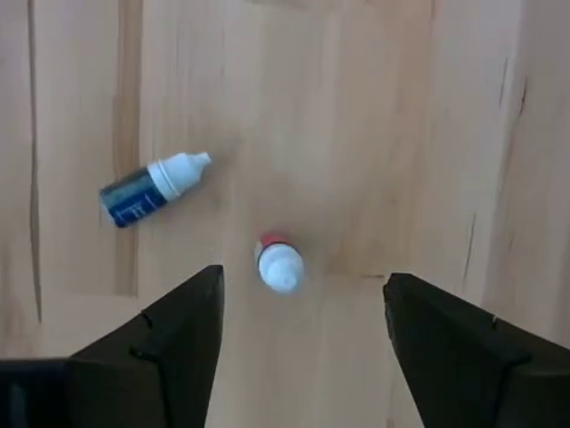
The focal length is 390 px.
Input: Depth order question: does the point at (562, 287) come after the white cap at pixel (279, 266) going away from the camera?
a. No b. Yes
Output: b
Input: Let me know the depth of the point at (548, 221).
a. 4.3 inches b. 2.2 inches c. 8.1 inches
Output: c
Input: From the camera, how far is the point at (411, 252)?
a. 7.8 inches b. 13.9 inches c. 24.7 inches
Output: a
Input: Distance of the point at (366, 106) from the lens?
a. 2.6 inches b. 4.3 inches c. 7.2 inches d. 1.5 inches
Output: c
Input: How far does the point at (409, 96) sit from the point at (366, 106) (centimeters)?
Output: 2.2 centimeters
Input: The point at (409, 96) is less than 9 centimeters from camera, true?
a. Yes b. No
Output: b
